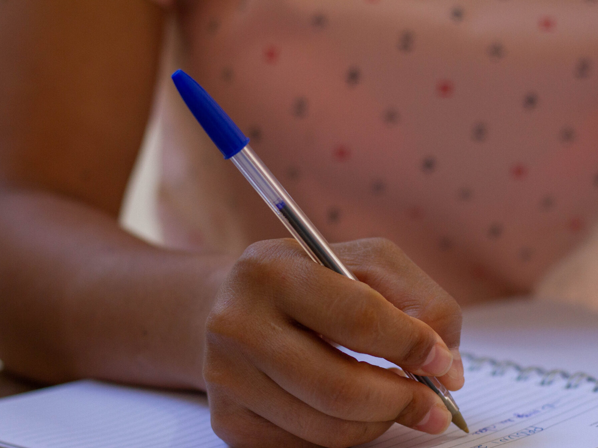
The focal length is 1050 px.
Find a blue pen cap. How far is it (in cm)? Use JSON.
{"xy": [210, 115], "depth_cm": 32.2}
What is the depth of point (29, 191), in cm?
50.3
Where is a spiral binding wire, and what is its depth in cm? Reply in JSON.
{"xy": [572, 377], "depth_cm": 37.6}
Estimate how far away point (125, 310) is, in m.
0.413
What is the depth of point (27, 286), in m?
0.456
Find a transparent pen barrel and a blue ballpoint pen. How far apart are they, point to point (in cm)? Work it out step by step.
Transparent pen barrel: pixel (288, 210), depth ≈ 31.6 cm
Blue ballpoint pen: pixel (279, 198), depth ≈ 31.9 cm
Gap in the image plane ≈ 0.5 cm
Depth gap = 31.9 - 31.6 = 0.3 cm
Total distance = sqrt(gap in the image plane^2 + depth gap^2) = sqrt(0.5^2 + 0.3^2) = 0.6 cm
